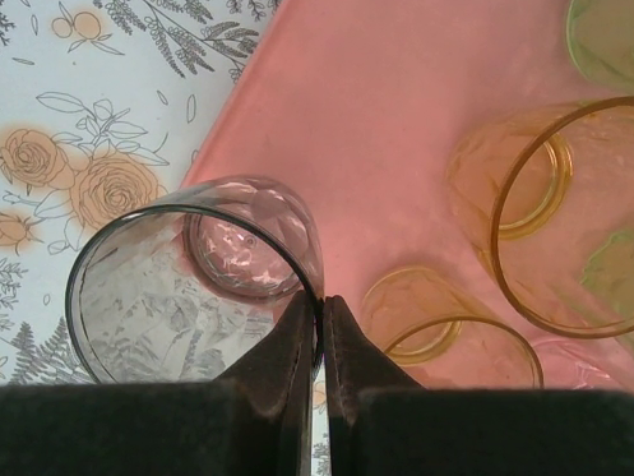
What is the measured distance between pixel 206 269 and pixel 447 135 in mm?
131

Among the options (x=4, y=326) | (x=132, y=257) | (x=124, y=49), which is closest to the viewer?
(x=132, y=257)

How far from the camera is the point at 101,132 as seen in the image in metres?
0.24

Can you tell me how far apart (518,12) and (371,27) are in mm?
68

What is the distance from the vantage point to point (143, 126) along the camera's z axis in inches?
9.31

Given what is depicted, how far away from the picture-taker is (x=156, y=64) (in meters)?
0.23

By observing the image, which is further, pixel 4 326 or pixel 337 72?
pixel 4 326

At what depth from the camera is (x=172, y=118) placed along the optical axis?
23.6cm

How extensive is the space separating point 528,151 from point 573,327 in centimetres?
7.0

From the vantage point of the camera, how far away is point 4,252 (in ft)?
0.82

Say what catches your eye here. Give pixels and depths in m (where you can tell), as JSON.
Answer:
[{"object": "grey glass", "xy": [190, 281]}, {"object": "tray", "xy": [401, 38], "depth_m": 0.228}]

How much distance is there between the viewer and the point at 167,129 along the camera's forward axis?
238mm

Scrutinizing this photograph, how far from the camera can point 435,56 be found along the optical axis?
231 mm

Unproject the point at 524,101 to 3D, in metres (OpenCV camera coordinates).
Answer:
(0.101, -0.066, 0.240)

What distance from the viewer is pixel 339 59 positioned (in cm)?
22.9

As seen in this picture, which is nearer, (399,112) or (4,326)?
(399,112)

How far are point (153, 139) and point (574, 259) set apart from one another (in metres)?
0.22

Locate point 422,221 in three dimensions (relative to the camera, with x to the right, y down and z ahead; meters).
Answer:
(0.054, -0.008, 0.255)
